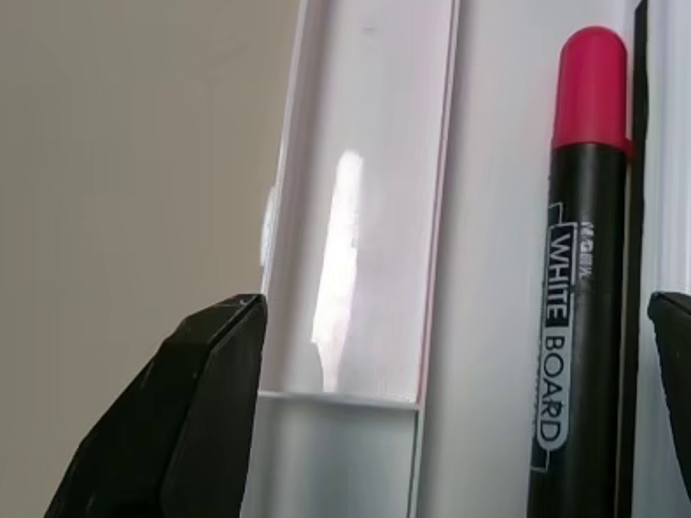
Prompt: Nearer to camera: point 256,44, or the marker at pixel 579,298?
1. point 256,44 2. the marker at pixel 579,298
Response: 2.

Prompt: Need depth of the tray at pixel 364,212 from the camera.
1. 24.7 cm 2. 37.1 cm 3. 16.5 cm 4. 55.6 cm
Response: 3.

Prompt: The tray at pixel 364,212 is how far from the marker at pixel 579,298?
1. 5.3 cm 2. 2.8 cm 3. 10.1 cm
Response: 1.

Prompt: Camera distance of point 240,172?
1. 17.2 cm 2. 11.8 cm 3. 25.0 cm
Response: 1.

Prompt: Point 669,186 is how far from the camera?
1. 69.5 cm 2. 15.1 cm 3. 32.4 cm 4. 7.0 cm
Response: 2.

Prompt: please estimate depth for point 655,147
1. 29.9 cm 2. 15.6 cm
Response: 2.

